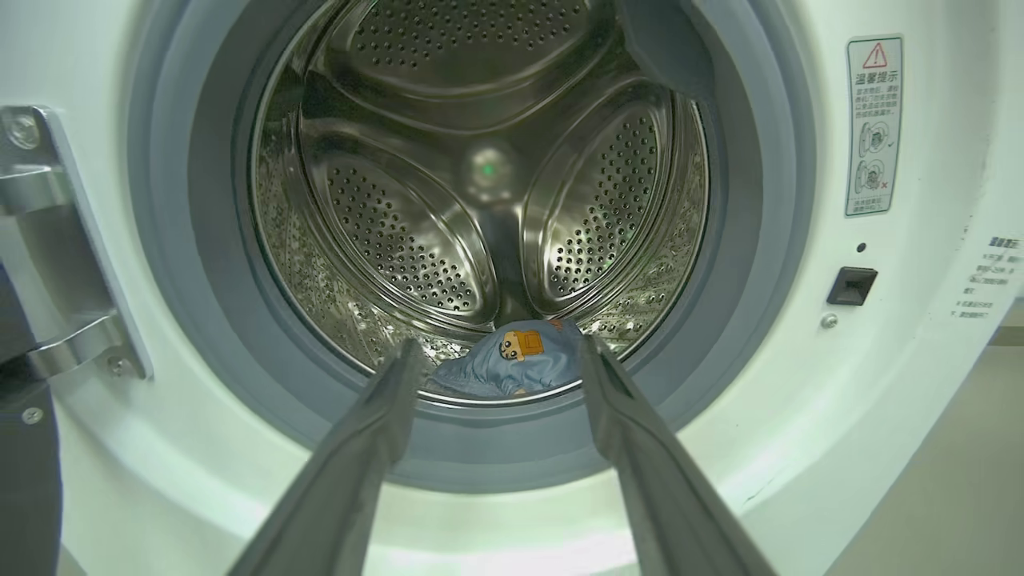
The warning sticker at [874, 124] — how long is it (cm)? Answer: 8.1 cm
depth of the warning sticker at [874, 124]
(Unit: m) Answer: 0.173 m
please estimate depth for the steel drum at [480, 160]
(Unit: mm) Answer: 489 mm
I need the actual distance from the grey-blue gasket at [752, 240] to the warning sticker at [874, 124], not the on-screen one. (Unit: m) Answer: 0.072 m
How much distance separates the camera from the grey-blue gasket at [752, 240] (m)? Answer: 0.200 m
